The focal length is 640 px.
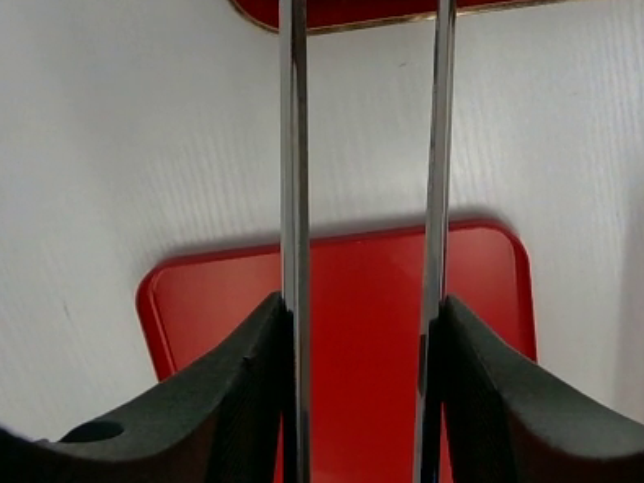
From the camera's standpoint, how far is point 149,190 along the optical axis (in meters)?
0.301

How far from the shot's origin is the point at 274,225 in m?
0.301

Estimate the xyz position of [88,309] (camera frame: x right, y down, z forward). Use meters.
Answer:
(-0.115, 0.033, 0.327)

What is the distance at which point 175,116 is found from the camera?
0.942 ft

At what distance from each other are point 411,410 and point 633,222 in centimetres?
14.3

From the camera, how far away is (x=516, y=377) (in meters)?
0.092

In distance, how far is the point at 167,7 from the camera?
0.271 m

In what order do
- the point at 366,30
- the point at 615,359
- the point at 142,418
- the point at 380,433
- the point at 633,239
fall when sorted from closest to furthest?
the point at 142,418 < the point at 366,30 < the point at 633,239 < the point at 615,359 < the point at 380,433

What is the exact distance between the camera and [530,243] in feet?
0.957

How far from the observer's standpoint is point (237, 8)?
0.815ft

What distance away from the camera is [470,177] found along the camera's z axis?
0.929 feet

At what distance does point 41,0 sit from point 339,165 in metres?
0.143

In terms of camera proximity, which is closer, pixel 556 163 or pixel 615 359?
pixel 556 163

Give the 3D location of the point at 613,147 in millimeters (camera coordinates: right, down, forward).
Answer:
(129, -41, 272)

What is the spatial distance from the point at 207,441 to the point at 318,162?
224 mm

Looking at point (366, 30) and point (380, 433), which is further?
point (380, 433)

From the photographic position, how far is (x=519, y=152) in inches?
10.89

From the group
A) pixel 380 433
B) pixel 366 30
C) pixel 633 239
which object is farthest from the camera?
pixel 380 433

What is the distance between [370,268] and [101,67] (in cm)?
14.8

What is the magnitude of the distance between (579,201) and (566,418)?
0.744 feet

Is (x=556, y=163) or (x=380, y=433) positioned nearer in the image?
(x=556, y=163)

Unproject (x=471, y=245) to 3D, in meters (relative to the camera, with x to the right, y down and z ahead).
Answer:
(0.070, 0.002, 0.292)

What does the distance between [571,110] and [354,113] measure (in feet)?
0.309
